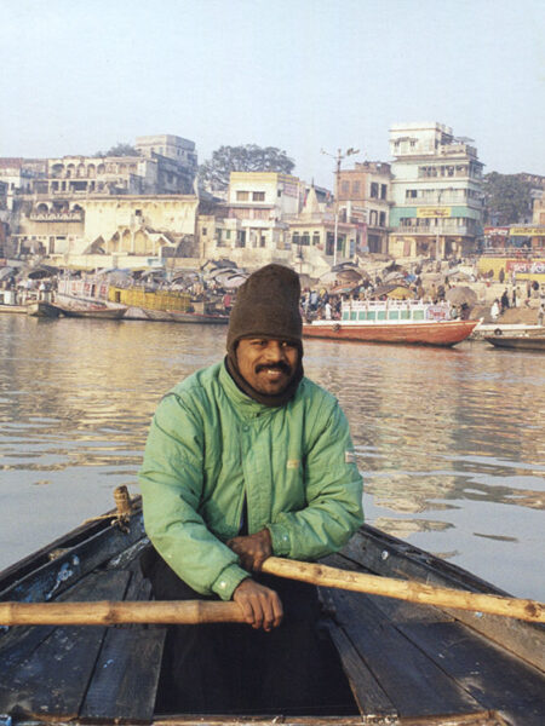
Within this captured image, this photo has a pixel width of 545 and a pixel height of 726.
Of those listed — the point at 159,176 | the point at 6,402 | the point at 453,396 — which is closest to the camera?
the point at 6,402

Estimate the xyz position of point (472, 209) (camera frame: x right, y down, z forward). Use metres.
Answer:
(12.67, -9.69, 52.38)

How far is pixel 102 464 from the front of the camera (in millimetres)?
8258

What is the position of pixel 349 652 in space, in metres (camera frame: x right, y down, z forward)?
(0.28, 1.06, 3.04)

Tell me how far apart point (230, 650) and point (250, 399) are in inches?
32.8

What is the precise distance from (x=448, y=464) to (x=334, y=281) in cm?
3331

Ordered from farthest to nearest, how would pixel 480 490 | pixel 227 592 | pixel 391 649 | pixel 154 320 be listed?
pixel 154 320, pixel 480 490, pixel 391 649, pixel 227 592

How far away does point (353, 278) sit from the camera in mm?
41531

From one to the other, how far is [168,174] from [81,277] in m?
17.0

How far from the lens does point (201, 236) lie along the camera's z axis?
174 feet

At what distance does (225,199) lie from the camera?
66000 millimetres

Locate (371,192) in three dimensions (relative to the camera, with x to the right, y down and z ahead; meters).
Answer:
(6.46, -11.13, 54.19)

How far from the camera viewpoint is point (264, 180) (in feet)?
178

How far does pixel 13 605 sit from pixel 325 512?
3.51 feet

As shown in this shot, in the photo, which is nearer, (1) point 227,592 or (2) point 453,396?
(1) point 227,592

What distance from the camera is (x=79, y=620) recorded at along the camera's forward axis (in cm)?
250

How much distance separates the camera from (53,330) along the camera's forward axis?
30891mm

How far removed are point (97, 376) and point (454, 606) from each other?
13.9 meters

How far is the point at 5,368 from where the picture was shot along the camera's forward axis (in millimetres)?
16750

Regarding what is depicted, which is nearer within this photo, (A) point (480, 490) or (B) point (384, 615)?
(B) point (384, 615)

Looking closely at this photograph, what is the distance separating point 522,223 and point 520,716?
194 feet

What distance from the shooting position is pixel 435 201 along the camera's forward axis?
5281 centimetres

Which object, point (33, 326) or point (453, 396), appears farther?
point (33, 326)
